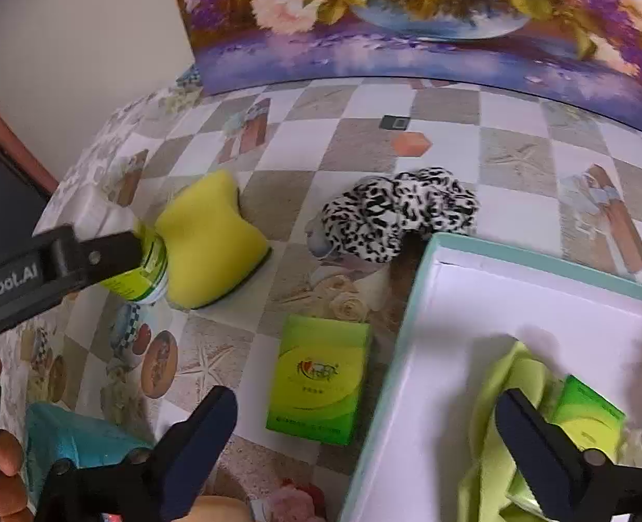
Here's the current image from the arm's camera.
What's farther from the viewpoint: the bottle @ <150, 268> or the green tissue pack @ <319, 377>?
The bottle.
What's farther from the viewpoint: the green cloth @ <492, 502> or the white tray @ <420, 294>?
The white tray.
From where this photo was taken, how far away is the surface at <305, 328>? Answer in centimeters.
16.4 centimeters.
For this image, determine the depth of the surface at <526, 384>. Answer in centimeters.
11.7 centimeters.
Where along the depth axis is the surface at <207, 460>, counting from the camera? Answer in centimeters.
7.9 centimeters.
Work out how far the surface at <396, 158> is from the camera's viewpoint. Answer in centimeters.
23.1 centimeters.
